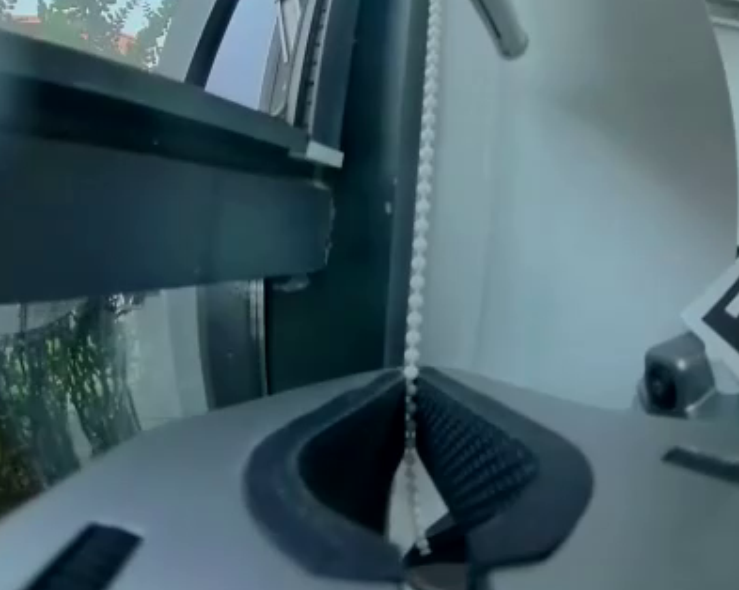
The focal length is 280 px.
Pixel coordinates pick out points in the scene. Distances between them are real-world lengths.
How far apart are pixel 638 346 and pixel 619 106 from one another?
0.538ft

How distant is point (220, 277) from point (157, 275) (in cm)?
3.5

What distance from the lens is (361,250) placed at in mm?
201

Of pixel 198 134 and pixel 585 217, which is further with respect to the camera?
pixel 585 217

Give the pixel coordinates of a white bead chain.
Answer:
(424, 132)

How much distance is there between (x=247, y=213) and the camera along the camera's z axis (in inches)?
5.99

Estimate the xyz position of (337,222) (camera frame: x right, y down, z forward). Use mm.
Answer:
(-25, -54, 208)

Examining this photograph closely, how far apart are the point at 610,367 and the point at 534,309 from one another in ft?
0.225

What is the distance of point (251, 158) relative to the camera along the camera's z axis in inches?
5.53

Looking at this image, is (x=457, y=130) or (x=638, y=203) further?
(x=457, y=130)

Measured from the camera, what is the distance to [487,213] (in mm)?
182

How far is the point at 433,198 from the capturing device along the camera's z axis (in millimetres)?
201

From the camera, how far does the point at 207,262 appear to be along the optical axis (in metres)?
0.140

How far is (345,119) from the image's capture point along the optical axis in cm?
18.7

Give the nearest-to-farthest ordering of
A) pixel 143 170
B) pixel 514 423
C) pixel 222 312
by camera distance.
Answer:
pixel 514 423 < pixel 143 170 < pixel 222 312

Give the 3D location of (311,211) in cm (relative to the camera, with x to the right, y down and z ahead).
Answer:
(-4.2, -5.8, 19.3)

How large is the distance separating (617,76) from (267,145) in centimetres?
23.2

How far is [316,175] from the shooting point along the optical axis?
0.637 ft
